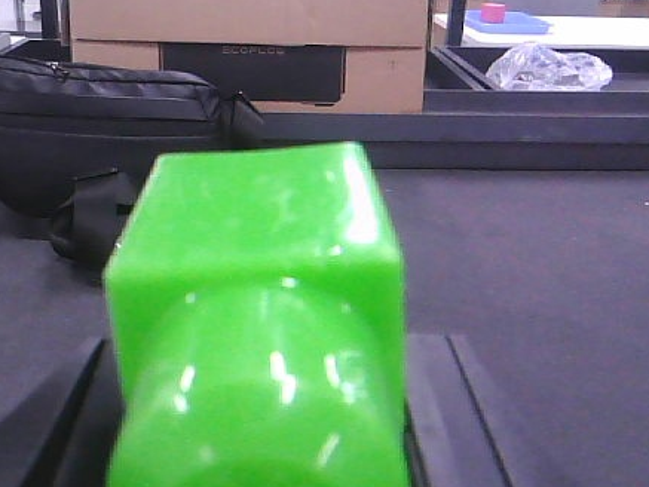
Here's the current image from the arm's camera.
[request] Estimate the distance from the camera to the point at [493, 414]. [centimeters]
[reply] 9.3
[request] Of the point at [337, 361] and the point at [146, 6], which sits deeper in the scene?
[reply] point at [146, 6]
[request] Distance of the point at [337, 361] relative to the point at [324, 303]? [centimeters]
[reply] 0.8
[request] Next, the distance between the point at [146, 6] and the point at [600, 210]. [centimeters]
[reply] 59.4
[request] Camera distance of the point at [324, 303]? [centimeters]
[reply] 8.6
[request] Which is nearer to the camera, would you say: the point at [357, 364] or the point at [600, 210]?
[reply] point at [357, 364]
